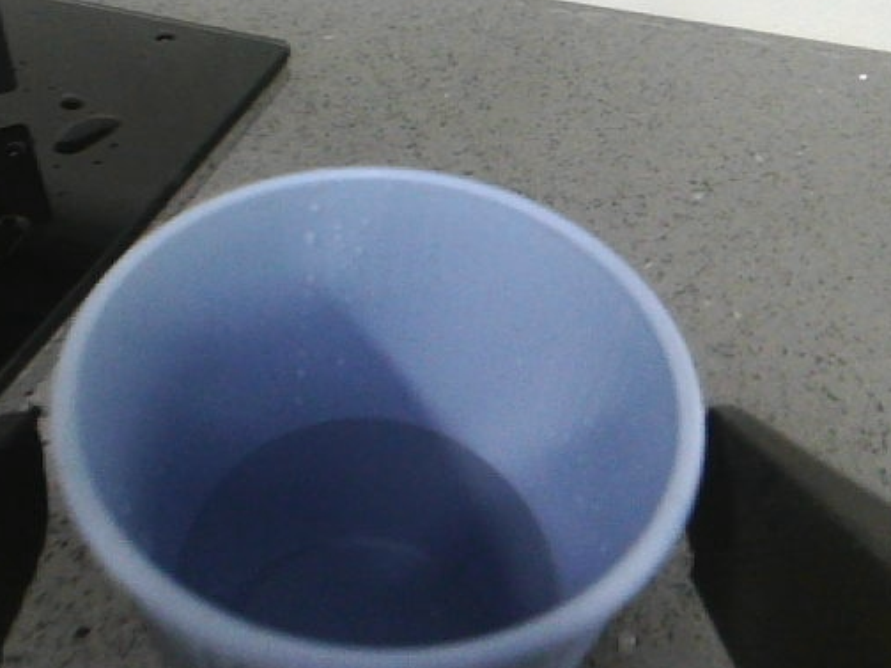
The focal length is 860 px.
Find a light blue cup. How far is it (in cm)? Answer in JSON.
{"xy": [379, 419], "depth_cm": 16.6}
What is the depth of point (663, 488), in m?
0.103
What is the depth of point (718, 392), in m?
0.252
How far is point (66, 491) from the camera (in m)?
0.095
